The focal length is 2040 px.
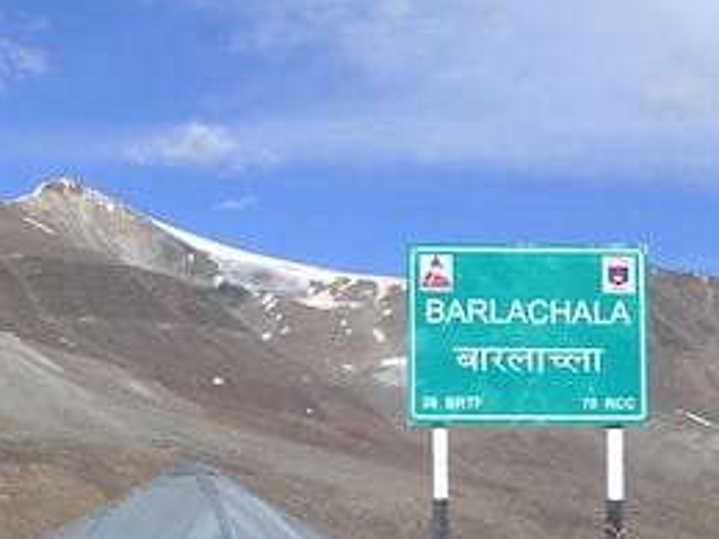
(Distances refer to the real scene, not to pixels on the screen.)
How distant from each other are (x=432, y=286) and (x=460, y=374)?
0.59 m

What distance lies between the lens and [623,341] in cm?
1301

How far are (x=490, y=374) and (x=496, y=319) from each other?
0.36 m

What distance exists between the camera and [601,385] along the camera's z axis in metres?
12.9

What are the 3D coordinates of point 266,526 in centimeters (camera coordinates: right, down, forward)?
(-137, 381, 3001)

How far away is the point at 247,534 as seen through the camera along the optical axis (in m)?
29.3

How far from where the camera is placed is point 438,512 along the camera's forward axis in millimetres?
12890

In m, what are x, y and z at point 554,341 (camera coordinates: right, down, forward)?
(1.25, 0.46, 13.00)

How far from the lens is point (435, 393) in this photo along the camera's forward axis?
1295 centimetres

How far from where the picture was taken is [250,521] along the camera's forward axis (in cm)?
2991

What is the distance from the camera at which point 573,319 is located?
1300cm

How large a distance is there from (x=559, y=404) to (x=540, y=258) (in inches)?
37.4

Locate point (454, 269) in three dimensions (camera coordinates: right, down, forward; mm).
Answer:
(610, 2, 13033)

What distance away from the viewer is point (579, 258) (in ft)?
42.9

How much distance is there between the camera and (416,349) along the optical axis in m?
13.0
